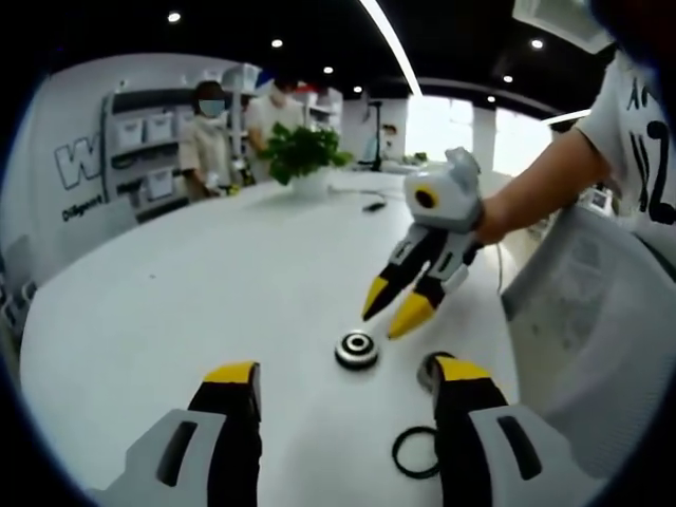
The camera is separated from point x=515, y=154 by 354.7 centimetres.
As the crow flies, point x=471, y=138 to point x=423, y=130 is 114.5 centimetres.
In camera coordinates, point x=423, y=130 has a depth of 424.0 centimetres.
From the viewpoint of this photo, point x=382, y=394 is 17.0 centimetres away.
